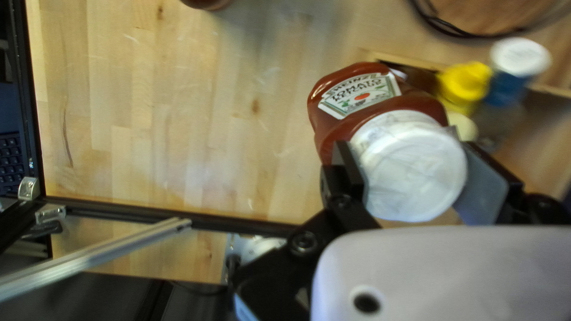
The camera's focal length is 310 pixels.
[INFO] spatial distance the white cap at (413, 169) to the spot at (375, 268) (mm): 74
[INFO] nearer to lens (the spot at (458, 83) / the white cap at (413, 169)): white cap at (413, 169)
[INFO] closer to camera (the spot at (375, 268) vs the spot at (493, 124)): spot at (375, 268)
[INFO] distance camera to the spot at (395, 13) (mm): 414
